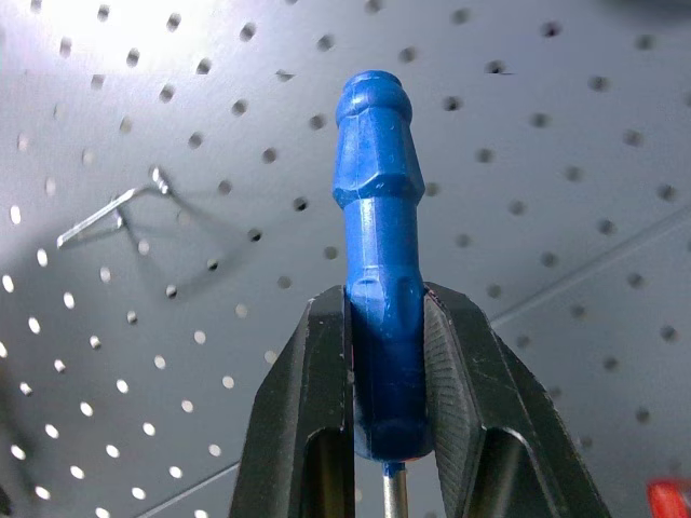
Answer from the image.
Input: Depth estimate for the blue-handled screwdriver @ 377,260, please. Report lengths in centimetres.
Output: 9.3
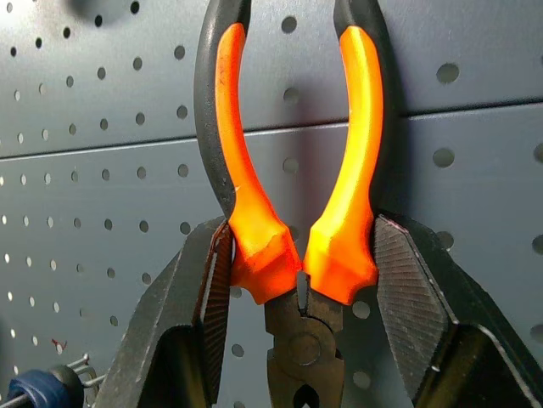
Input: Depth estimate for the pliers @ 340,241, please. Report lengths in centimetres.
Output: 8.3
